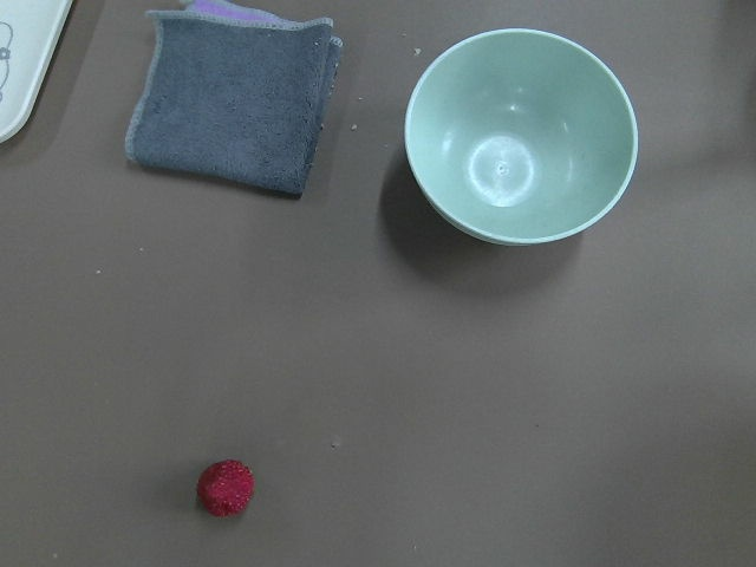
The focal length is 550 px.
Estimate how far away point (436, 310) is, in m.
0.35
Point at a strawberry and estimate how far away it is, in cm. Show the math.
Position in the image: (225, 487)
Edge pixels: (197, 488), (254, 488)
Apparent span = 254 − 197 = 57 px
Physical span ≈ 3.3 cm
Distance = focal length × physical span ÷ apparent span = 550 × 3.3 ÷ 57 = 31.8 cm
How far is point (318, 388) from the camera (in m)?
0.35
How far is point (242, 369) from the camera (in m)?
0.35
